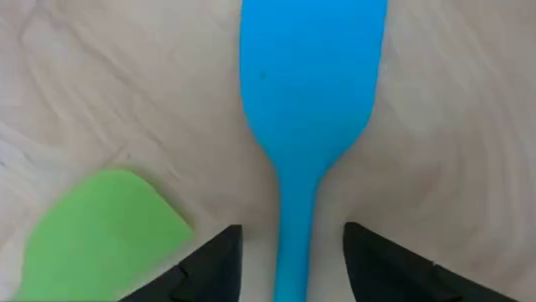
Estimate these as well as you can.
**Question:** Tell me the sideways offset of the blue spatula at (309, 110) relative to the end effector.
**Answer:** 0.4 centimeters right

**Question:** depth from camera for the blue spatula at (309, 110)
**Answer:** 9.3 centimeters

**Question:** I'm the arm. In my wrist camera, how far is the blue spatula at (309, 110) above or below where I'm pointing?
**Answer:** 4.2 centimeters up

